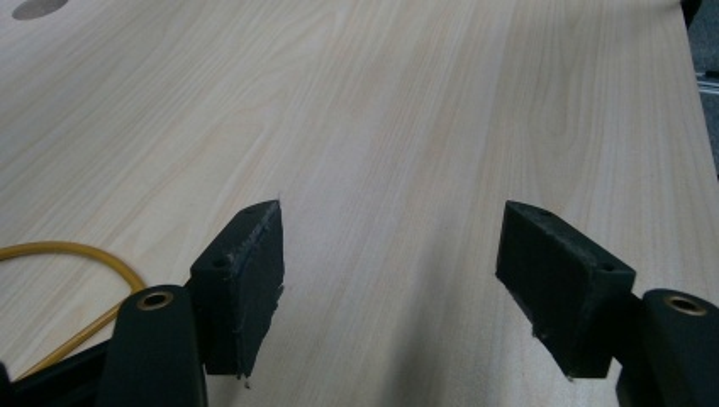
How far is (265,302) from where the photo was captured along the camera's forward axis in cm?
8.9

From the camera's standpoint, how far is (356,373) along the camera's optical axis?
13.8 cm

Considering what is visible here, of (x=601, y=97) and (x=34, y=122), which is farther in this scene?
(x=34, y=122)

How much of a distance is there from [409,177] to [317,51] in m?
0.126

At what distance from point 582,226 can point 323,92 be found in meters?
0.160

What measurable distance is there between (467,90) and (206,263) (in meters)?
0.192

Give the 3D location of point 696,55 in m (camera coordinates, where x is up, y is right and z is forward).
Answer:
(0.481, 1.087, 1.184)

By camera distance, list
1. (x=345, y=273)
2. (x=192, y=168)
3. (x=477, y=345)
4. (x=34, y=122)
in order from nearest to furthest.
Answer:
(x=477, y=345) → (x=345, y=273) → (x=192, y=168) → (x=34, y=122)

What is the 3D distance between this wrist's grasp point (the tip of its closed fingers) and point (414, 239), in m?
0.057

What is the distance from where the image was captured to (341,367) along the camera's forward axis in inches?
5.51

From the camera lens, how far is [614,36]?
0.781 feet

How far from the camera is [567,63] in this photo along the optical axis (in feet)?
0.743

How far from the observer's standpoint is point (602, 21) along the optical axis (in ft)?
0.812

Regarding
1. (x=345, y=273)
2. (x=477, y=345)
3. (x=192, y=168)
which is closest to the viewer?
(x=477, y=345)

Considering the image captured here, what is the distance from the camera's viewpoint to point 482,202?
17.5 centimetres

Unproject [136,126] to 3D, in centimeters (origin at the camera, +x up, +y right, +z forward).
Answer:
(4.8, -13.9, 22.7)

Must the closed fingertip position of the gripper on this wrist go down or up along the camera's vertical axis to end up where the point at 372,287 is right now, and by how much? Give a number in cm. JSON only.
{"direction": "down", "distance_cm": 2.8}

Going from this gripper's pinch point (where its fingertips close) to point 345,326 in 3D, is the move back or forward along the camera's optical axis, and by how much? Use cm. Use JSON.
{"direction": "forward", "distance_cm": 3.5}

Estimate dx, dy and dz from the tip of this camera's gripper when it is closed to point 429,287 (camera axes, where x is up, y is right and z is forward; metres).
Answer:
(-0.028, 0.020, 0.041)

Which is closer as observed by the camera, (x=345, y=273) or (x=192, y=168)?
(x=345, y=273)

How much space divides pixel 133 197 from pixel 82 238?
0.030 meters

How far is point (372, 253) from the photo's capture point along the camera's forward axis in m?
0.165

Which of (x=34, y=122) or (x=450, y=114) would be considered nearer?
(x=450, y=114)

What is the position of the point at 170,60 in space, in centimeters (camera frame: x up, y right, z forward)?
(10.4, -13.7, 26.5)

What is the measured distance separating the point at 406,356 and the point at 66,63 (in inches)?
12.54

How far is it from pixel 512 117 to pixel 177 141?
0.194m

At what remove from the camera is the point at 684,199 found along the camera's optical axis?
168 millimetres
